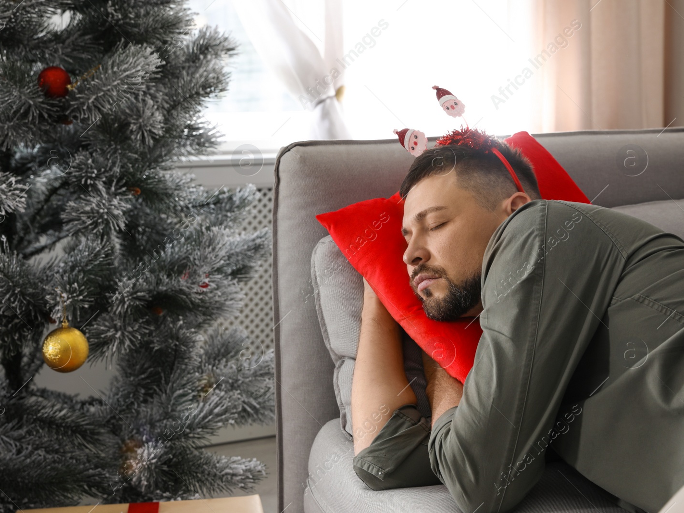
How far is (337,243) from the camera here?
3.56 feet

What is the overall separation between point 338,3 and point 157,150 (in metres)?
0.98

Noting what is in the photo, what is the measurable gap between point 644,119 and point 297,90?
4.39 feet

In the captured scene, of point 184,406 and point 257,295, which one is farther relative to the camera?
point 257,295

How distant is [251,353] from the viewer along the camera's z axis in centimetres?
211

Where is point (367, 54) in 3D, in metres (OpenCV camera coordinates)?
(0.09, -0.73, 2.09)

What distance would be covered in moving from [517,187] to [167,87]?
2.57 ft

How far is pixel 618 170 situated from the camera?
1462 mm

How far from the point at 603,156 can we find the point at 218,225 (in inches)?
37.9

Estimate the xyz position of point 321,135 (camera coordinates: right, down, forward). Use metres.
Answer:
(-0.07, -0.40, 1.94)

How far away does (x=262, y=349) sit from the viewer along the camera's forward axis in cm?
211

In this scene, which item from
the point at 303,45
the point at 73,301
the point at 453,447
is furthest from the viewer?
the point at 303,45

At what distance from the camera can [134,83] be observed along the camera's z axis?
1156 mm

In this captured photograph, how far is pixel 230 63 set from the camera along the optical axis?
2093mm

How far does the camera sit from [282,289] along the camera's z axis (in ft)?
4.01

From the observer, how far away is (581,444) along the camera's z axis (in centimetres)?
75

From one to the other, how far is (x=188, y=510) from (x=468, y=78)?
1.76 metres

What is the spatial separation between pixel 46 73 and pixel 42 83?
23 millimetres

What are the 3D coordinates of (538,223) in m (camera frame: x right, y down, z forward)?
(0.26, -0.04, 0.76)

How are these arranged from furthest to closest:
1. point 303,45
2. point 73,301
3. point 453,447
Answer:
point 303,45
point 73,301
point 453,447

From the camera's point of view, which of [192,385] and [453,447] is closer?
[453,447]

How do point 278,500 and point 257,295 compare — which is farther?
point 257,295

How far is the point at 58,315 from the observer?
117 cm
